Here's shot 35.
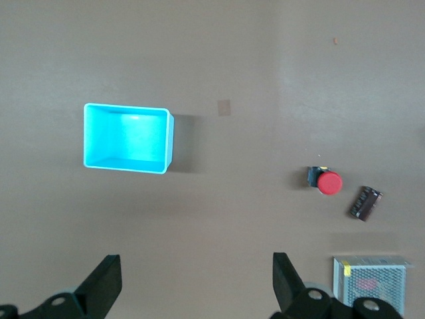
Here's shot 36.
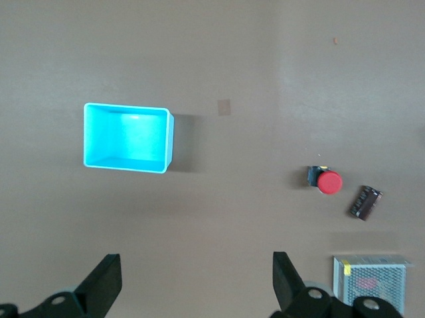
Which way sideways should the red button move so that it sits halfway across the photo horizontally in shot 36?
Left
